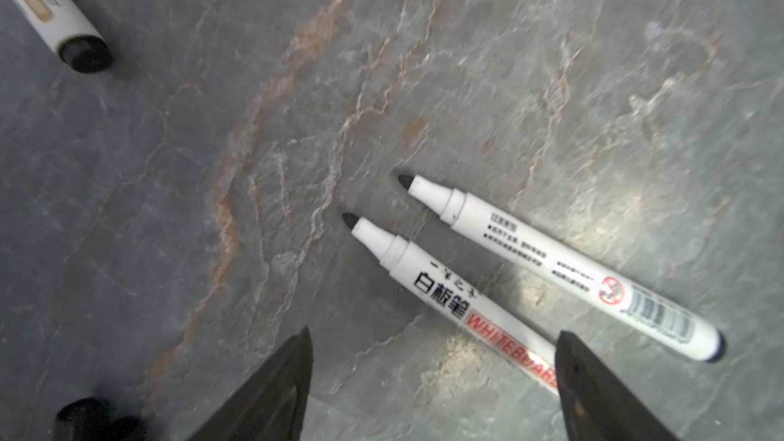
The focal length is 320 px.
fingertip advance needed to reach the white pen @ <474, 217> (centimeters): 2.8
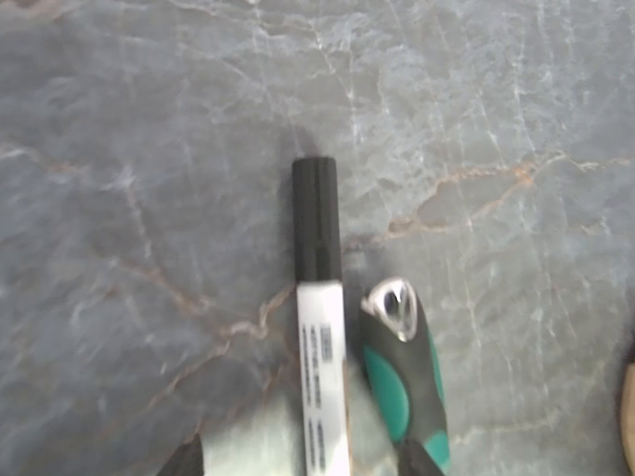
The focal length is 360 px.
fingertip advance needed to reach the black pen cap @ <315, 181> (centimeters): 4.1
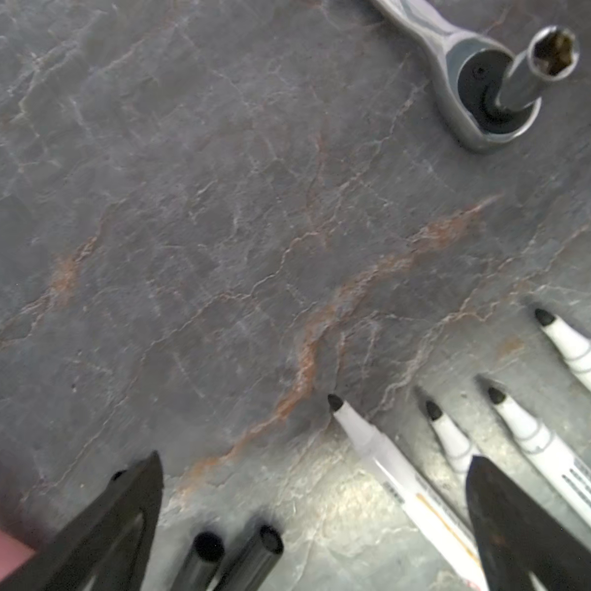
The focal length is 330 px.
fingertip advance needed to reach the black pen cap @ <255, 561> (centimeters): 1.2
